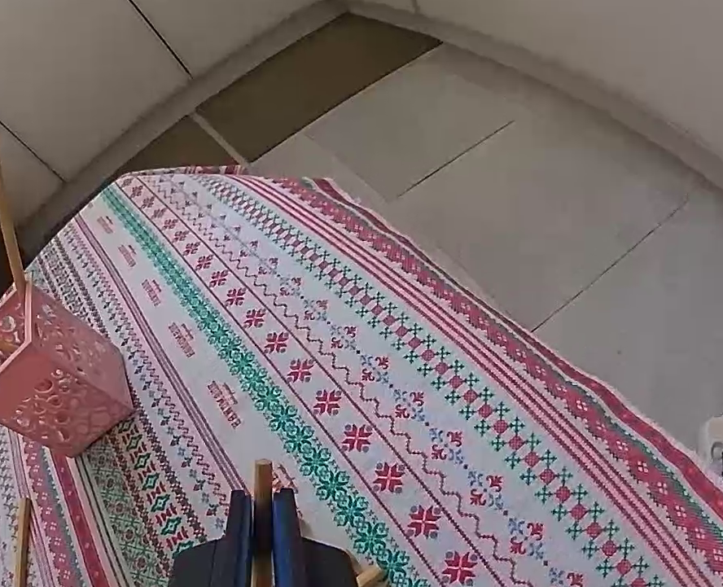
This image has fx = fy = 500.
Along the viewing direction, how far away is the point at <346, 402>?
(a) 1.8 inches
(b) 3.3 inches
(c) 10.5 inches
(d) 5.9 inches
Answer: (c) 10.5 inches
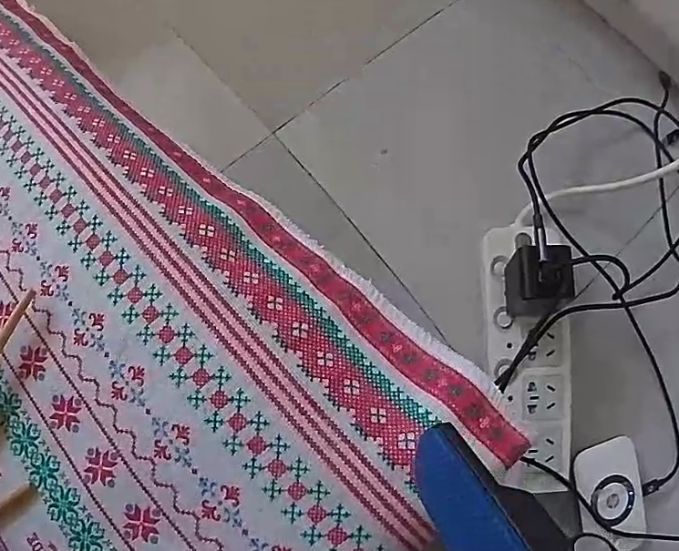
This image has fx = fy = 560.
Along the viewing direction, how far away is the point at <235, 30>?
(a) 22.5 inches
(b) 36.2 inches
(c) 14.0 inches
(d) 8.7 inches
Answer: (a) 22.5 inches
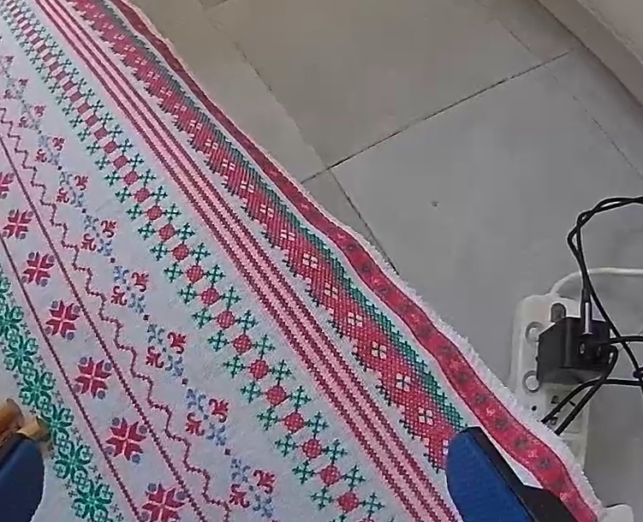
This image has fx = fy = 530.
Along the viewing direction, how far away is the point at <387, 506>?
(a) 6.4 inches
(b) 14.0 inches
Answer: (a) 6.4 inches
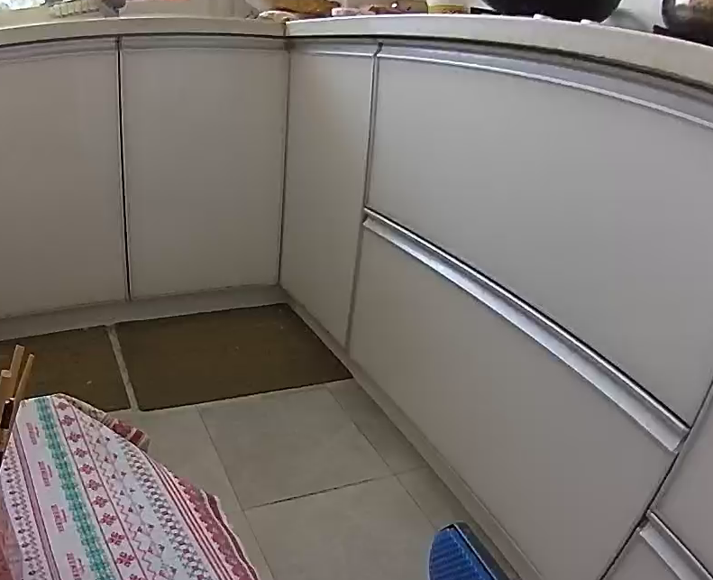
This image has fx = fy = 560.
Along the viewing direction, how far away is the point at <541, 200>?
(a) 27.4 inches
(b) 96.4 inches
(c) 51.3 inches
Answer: (a) 27.4 inches
